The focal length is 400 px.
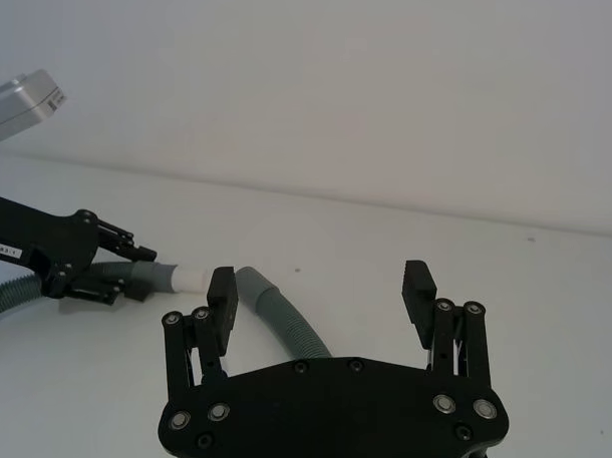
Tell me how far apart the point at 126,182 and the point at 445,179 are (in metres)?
0.40

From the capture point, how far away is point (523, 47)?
1.129 feet

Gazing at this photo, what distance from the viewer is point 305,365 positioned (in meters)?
0.12

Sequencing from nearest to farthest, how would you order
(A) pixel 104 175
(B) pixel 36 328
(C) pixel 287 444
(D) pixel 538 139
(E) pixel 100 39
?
(C) pixel 287 444
(B) pixel 36 328
(D) pixel 538 139
(E) pixel 100 39
(A) pixel 104 175

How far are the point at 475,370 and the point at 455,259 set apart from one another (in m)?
0.29

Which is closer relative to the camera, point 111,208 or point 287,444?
point 287,444

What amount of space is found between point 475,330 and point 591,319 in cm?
26.8

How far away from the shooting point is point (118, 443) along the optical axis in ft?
0.80

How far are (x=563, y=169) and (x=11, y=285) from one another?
0.51m

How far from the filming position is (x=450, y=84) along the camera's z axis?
1.230 ft

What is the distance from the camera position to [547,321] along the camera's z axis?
0.33 m

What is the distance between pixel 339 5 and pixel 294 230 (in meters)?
0.23

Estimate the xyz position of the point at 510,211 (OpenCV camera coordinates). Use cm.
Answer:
(22.2, -1.9, 42.7)

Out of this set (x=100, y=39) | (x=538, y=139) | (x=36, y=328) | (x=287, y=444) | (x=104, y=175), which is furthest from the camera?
(x=104, y=175)

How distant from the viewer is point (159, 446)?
0.797 ft

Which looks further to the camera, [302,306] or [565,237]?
[565,237]

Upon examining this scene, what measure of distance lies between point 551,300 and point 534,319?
3.4 cm

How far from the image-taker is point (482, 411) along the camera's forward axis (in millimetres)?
103

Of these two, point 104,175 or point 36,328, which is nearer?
point 36,328

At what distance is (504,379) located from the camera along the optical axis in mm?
285

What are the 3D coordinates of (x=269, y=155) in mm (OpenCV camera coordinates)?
(-45, -89, 479)

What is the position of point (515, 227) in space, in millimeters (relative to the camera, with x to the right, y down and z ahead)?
(237, -1, 444)

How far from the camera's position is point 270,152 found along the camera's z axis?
1.562ft
